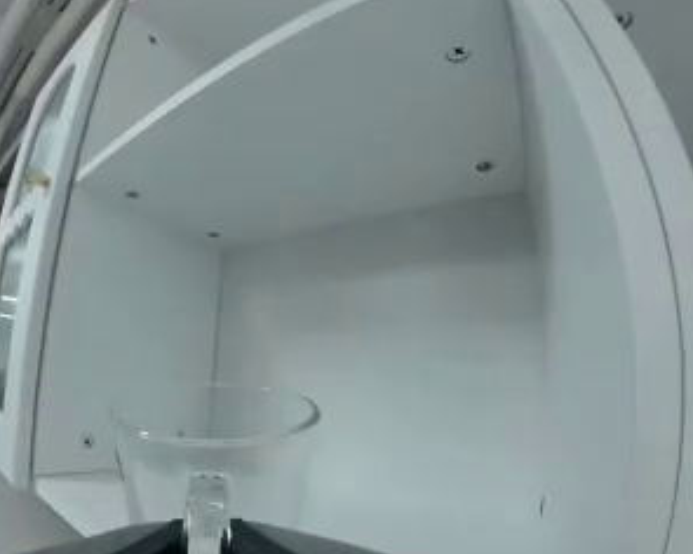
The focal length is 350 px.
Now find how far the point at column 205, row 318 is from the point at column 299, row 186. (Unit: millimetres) 222 mm.
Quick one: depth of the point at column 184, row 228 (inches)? 16.7 in.
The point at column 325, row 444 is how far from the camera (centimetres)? 36.2 cm.
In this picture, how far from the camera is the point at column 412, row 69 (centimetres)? 23.7 cm.
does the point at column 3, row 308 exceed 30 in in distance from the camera No.
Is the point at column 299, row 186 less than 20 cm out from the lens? No.
